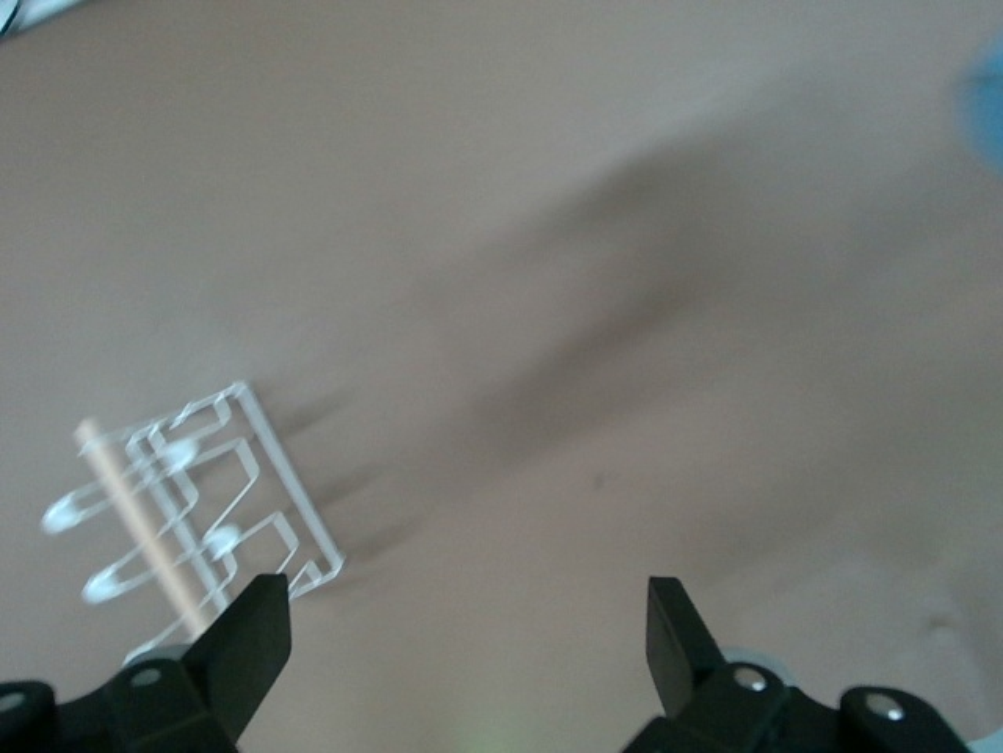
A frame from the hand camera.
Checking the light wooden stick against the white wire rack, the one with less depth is the light wooden stick.
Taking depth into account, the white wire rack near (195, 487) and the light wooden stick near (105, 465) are 18 cm apart.
